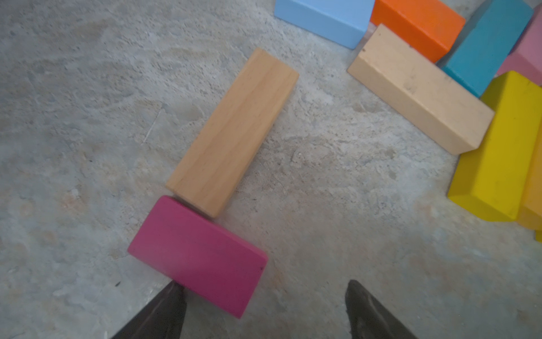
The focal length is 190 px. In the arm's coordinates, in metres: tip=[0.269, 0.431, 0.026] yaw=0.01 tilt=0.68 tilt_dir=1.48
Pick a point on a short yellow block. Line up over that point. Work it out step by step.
Short yellow block: pixel (488, 182)
Spot straight below the gripper: (262, 283)
Gap right in the image ≈ 0.128 m
Gap up in the image ≈ 0.052 m
Image right, in the arm's axes = (cos(yaw), sin(yaw)) = (cos(0.01), sin(0.01)) = (1.000, 0.010)
Image up, in the arm's axes = (-sin(yaw), cos(yaw)) = (-0.010, 1.000)
Move = gap right × image right + gap up × image up = 0.128 × (1.000, 0.010) + 0.052 × (-0.010, 1.000) = (0.127, 0.053) m
Goal = tip + move = (0.269, 0.431) + (0.127, 0.053) = (0.396, 0.484) m
Length of the move = √(0.127² + 0.053²) = 0.138 m
Lined up before moving (within 0.02 m)? 0.138 ≥ 0.02, so no
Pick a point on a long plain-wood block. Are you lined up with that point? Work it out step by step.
Long plain-wood block: pixel (432, 100)
Spot straight below the gripper: (262, 283)
Gap right in the image ≈ 0.102 m
Gap up in the image ≈ 0.099 m
Image right, in the arm's axes = (cos(yaw), sin(yaw)) = (cos(0.01), sin(0.01)) = (1.000, 0.010)
Image up, in the arm's axes = (-sin(yaw), cos(yaw)) = (-0.010, 1.000)
Move = gap right × image right + gap up × image up = 0.102 × (1.000, 0.010) + 0.099 × (-0.010, 1.000) = (0.101, 0.100) m
Goal = tip + move = (0.269, 0.431) + (0.101, 0.100) = (0.370, 0.531) m
Length of the move = √(0.101² + 0.100²) = 0.142 m
Lined up (within 0.02 m)? 0.142 ≥ 0.02, so no
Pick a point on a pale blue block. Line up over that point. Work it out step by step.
Pale blue block: pixel (337, 19)
Spot straight below the gripper: (262, 283)
Gap right in the image ≈ 0.044 m
Gap up in the image ≈ 0.148 m
Image right, in the arm's axes = (cos(yaw), sin(yaw)) = (cos(0.01), sin(0.01)) = (1.000, 0.010)
Image up, in the arm's axes = (-sin(yaw), cos(yaw)) = (-0.010, 1.000)
Move = gap right × image right + gap up × image up = 0.044 × (1.000, 0.010) + 0.148 × (-0.010, 1.000) = (0.043, 0.148) m
Goal = tip + move = (0.269, 0.431) + (0.043, 0.148) = (0.312, 0.579) m
Length of the move = √(0.043² + 0.148²) = 0.154 m
Lined up before moving (within 0.02 m)? 0.154 ≥ 0.02, so no
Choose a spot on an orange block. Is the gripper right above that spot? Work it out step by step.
Orange block: pixel (424, 21)
Spot straight below the gripper: (262, 283)
Gap right in the image ≈ 0.106 m
Gap up in the image ≈ 0.153 m
Image right, in the arm's axes = (cos(yaw), sin(yaw)) = (cos(0.01), sin(0.01)) = (1.000, 0.010)
Image up, in the arm's axes = (-sin(yaw), cos(yaw)) = (-0.010, 1.000)
Move = gap right × image right + gap up × image up = 0.106 × (1.000, 0.010) + 0.153 × (-0.010, 1.000) = (0.104, 0.154) m
Goal = tip + move = (0.269, 0.431) + (0.104, 0.154) = (0.373, 0.585) m
Length of the move = √(0.104² + 0.154²) = 0.186 m
Lined up (within 0.02 m)? 0.186 ≥ 0.02, so no
